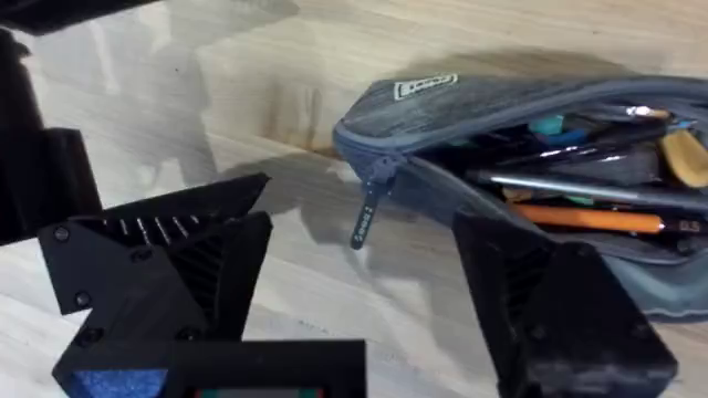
Distance of the spot at (64, 330) relative to the spot at (285, 266) in m? Number only.
0.25
whats closer to the camera the orange pen at (585, 217) or the spot at (174, 230)
spot at (174, 230)
Which is nearer in depth, the silvery pen at (553, 181) or the spot at (285, 266)?
silvery pen at (553, 181)
Say the depth of the spot at (2, 147). Give it in m. Number only.
0.18
Please report the distance between the lens and the spot at (407, 127). Give it in m. Number only.
0.20
Which lies at a shorter distance from the camera: the spot at (366, 38) or the spot at (468, 121)?
spot at (468, 121)
How much distance lies between the orange pen at (585, 217) and the silvery pen at (553, 181), point to point in m? Number only.
0.03
Under 0.2 metres from the camera, the spot at (64, 330)? Write 1 for yes and 0 for no.
0
